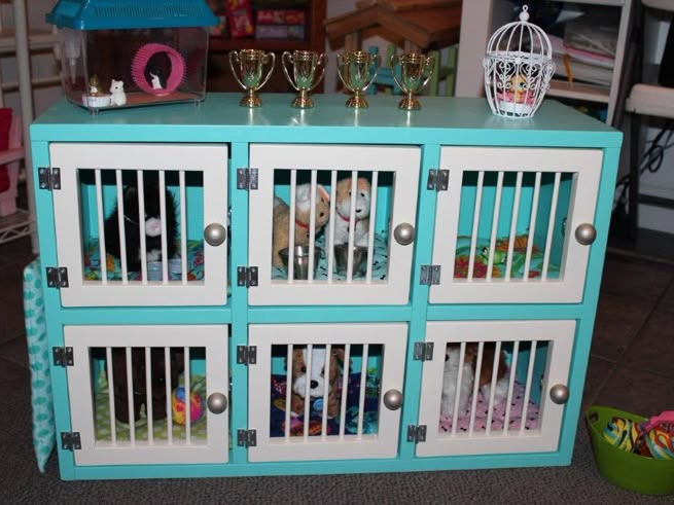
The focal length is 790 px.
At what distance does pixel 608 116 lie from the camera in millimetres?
2231

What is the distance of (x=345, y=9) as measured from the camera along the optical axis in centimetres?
320

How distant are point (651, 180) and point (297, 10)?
151 cm

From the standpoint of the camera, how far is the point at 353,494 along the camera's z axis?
4.57 feet

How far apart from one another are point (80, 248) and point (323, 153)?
414mm

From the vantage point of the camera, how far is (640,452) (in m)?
1.44

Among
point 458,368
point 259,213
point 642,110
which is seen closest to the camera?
point 259,213

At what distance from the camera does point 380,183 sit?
154 centimetres

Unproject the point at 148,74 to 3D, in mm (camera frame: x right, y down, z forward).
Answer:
(-323, -305, 1357)

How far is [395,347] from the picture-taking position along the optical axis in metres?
1.37

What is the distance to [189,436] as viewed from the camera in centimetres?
141

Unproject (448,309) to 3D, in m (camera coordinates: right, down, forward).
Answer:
(0.19, 0.10, 1.36)

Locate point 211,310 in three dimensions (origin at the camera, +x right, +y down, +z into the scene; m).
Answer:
(-0.21, 0.10, 1.31)

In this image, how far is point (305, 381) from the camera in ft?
4.82

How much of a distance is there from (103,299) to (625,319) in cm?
145

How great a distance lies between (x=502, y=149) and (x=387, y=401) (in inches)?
18.6

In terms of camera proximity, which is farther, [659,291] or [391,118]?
[659,291]

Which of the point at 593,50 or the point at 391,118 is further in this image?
the point at 593,50

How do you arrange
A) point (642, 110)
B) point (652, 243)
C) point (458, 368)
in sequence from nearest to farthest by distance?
1. point (458, 368)
2. point (642, 110)
3. point (652, 243)

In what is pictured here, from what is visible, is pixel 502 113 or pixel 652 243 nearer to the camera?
pixel 502 113

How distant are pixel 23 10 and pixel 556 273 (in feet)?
5.19

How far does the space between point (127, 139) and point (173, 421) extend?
56 cm

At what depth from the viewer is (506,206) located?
5.19 feet
